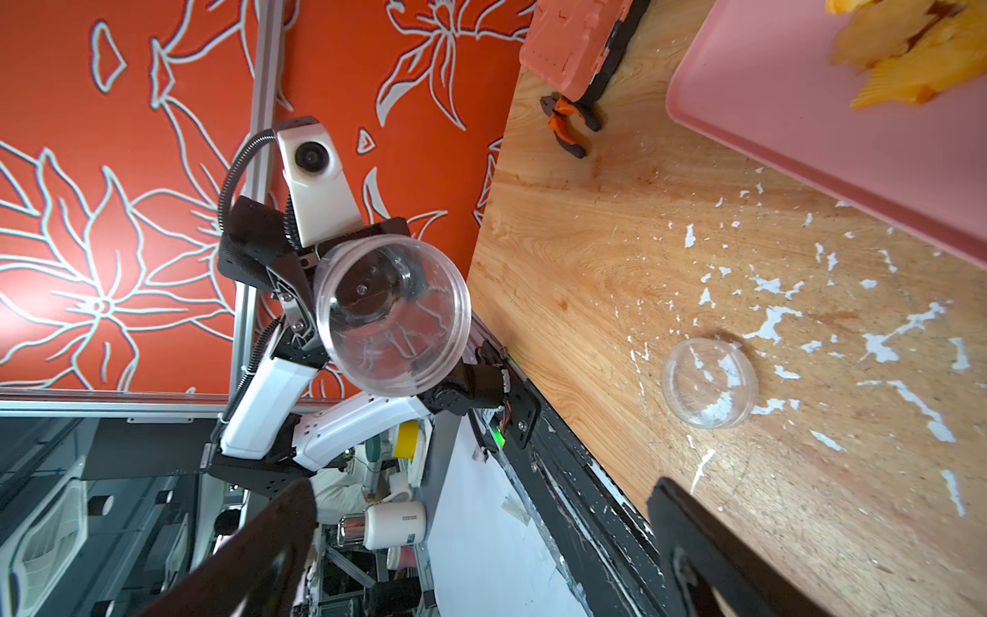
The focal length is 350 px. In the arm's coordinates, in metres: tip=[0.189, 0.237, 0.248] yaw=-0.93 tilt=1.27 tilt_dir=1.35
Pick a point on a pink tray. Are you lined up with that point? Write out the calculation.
Pink tray: at (759, 91)
Spot straight below the gripper: (869, 471)
Offset right in the image ≈ 0.008 m (measured in the arm's xy plane; from this camera angle, the point appears left of the landing spot)
Offset up in the image ≈ 0.251 m
Image right, in the arm's axes = (cos(yaw), sin(yaw)) = (cos(-0.93), sin(-0.93)) = (0.598, -0.802)
Image up, in the arm's axes = (-sin(yaw), cos(yaw)) = (0.802, 0.598)
Move = offset right * image right + offset up * image up = 0.008 * (0.598, -0.802) + 0.251 * (0.802, 0.598) = (0.206, 0.144) m
Goal = tip + move = (0.189, 0.237) + (0.206, 0.144) = (0.395, 0.381) m
Distance to move = sqrt(0.206^2 + 0.144^2) = 0.251 m
Lined up (within 0.02 m)? 0.251 >= 0.02, so no
